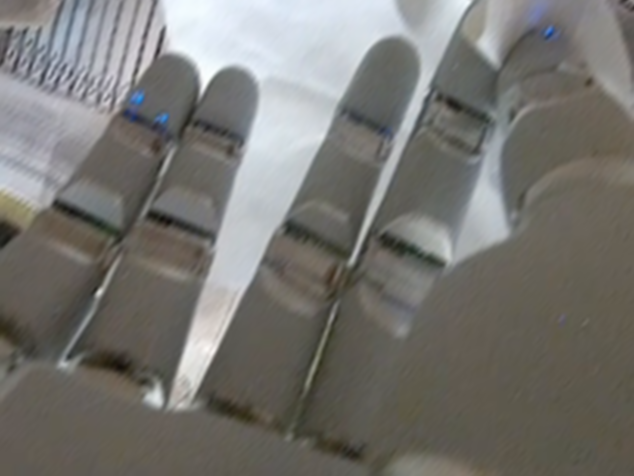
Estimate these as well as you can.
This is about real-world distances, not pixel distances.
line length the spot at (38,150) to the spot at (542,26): 645 millimeters
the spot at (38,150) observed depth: 682 millimeters
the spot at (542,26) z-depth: 121 millimeters
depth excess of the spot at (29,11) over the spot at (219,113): 475 millimeters
